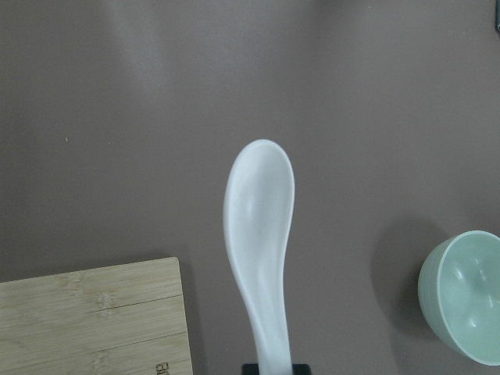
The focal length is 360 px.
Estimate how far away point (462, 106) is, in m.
0.51
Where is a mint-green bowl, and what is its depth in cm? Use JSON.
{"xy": [464, 296], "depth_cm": 42.1}
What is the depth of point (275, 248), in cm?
15.4
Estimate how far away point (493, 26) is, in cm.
57.9
